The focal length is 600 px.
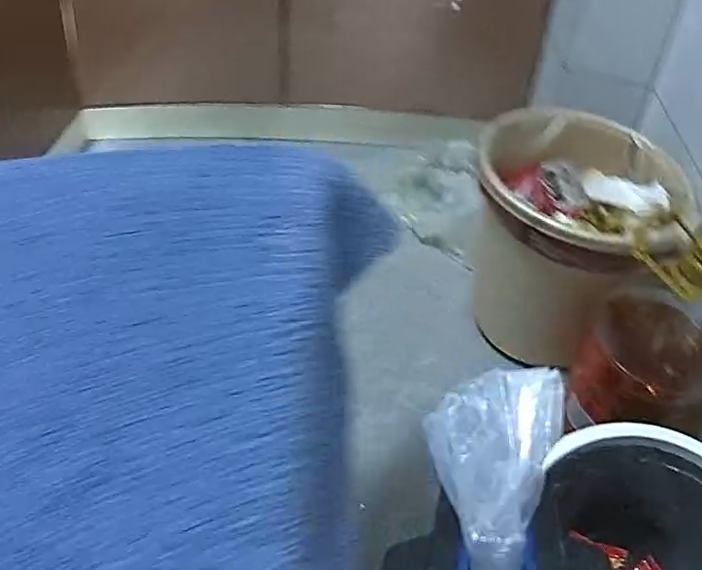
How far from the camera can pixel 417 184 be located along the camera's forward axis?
3.459ft

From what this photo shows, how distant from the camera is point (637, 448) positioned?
441 mm

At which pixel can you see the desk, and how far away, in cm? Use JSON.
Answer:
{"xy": [68, 362], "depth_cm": 24.6}

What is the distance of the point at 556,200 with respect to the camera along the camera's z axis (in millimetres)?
700

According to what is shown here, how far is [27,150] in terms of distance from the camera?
969mm

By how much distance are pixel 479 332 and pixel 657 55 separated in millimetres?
506

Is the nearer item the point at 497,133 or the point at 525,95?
the point at 497,133

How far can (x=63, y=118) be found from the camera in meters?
1.073

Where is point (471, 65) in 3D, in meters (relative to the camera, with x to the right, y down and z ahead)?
(0.201, -0.401, 1.014)

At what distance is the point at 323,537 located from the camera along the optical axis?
217mm

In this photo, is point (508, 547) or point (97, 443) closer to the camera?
point (508, 547)

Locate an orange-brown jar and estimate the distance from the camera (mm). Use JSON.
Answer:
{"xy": [645, 351], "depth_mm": 560}

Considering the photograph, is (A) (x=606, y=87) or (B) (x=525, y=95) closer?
(A) (x=606, y=87)

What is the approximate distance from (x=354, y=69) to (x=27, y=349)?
91.3cm

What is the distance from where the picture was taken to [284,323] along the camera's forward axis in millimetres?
258

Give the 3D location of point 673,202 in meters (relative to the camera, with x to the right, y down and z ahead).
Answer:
(0.398, -0.112, 0.665)

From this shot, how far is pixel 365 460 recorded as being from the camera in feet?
2.364

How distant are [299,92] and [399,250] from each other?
380mm

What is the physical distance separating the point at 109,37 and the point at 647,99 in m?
0.976

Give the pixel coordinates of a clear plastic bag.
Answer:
(494, 448)

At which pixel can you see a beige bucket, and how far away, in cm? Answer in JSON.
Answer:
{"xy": [534, 284], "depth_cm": 68.3}
